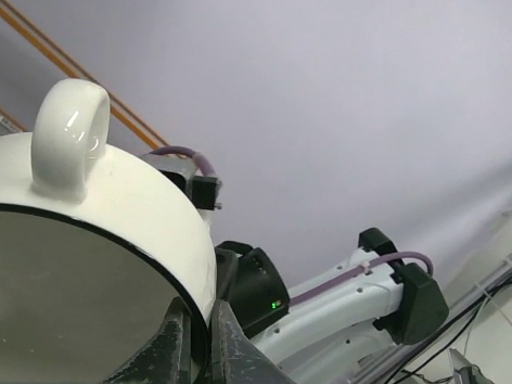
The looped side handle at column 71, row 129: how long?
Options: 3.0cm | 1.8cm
3.0cm
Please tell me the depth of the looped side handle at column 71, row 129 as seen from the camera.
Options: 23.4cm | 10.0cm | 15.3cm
10.0cm
